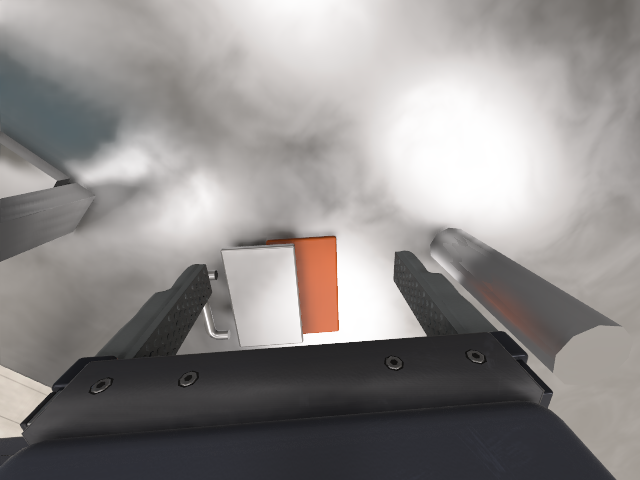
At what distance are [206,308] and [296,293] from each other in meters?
0.076

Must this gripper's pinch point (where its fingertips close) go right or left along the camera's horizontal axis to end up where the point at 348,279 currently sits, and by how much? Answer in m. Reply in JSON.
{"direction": "right", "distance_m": 0.037}

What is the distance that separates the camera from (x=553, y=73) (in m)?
0.196

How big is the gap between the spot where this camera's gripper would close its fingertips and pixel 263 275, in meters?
0.072

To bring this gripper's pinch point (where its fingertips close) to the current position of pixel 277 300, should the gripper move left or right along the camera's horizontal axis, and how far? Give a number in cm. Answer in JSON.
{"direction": "left", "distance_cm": 2.6}

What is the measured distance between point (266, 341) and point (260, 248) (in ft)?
0.306

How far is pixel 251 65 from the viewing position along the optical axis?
7.27 inches

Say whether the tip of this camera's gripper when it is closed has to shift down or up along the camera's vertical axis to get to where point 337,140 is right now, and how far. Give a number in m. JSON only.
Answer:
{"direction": "up", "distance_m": 0.095}

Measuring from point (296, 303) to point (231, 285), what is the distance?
0.057 metres

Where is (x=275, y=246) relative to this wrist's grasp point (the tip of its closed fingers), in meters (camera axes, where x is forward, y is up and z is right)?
(0.053, 0.014, -0.025)

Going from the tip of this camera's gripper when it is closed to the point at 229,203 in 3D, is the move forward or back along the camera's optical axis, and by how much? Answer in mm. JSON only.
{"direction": "forward", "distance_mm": 56}

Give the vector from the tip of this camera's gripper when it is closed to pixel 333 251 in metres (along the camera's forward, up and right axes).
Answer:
(0.069, 0.009, 0.022)

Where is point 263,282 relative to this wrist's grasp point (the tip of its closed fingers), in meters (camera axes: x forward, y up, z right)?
(0.063, -0.016, -0.037)

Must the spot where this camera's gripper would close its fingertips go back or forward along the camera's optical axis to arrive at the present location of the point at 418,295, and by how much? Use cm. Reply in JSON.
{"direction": "back", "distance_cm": 3.5}

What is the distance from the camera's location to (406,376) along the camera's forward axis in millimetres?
63

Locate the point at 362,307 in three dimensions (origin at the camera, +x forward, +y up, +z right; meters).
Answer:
(0.262, -0.066, 0.041)

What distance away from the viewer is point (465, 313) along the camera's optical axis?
102 millimetres

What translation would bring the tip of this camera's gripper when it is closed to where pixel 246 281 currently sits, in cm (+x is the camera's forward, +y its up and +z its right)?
(6.2, -1.5, -5.1)

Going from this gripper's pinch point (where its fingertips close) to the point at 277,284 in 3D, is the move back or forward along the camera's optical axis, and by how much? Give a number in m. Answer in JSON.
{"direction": "forward", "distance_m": 0.065}

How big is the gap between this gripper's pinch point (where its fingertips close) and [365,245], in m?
0.092
